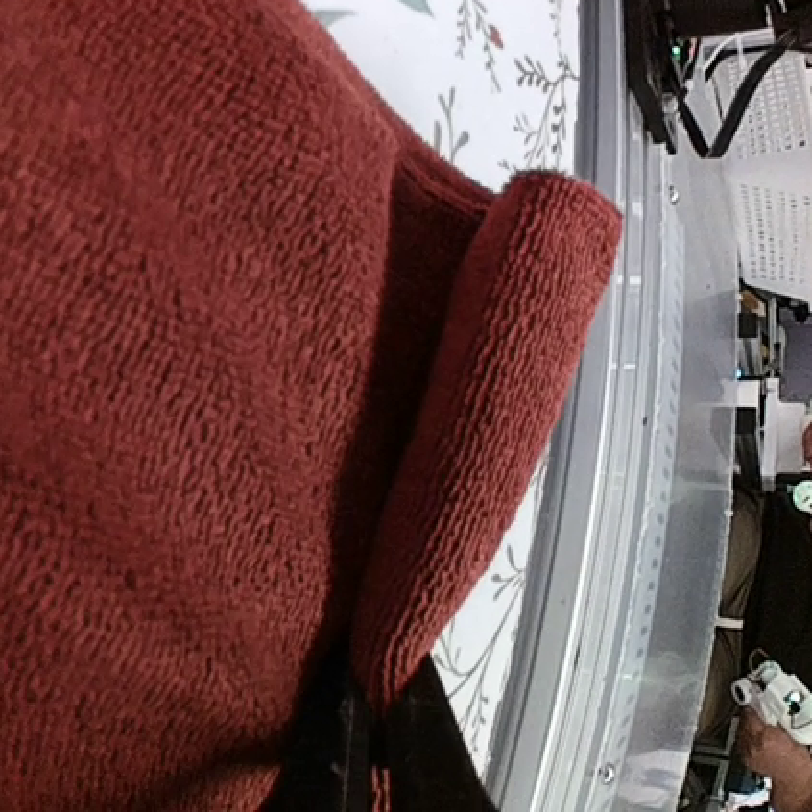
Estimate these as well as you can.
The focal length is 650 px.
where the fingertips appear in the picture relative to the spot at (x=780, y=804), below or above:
Above.
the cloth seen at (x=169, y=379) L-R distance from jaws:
0.02 meters to the left.
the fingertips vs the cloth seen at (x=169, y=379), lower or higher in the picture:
Lower.
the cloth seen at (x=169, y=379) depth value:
0.06 meters.
